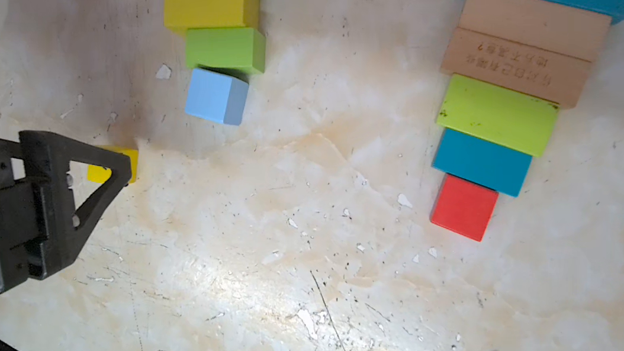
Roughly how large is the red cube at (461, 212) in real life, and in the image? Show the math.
True size ≈ 2.9 cm
Endpoints: (454, 231), (473, 183)
Size in pixels = √((473 − 454)² + (231 − 183)²) = 52 px
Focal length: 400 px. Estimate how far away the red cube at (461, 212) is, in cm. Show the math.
Depth = focal length × true size / size in pixels = 400 × 2.9 / 52 = 22.3 cm
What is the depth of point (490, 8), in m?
0.23
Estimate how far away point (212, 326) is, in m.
0.30
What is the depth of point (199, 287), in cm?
30.6
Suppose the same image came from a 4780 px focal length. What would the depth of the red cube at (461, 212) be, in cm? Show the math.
Depth = focal length × true size / size in pixels = 4780 × 2.9 / 52 = 266.6 cm
